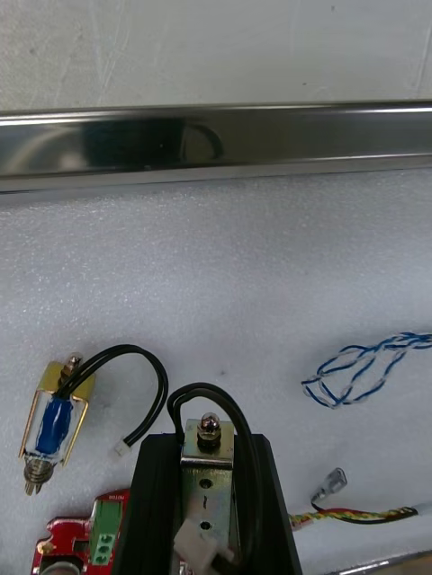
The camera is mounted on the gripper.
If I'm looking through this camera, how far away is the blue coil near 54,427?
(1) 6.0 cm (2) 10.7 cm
2
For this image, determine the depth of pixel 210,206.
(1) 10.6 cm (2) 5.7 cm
1
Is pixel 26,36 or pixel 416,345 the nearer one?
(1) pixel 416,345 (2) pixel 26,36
2
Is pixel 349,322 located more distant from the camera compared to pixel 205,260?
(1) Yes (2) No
1
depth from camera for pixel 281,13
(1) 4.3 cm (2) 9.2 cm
2
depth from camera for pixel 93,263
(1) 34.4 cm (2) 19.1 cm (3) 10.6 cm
3
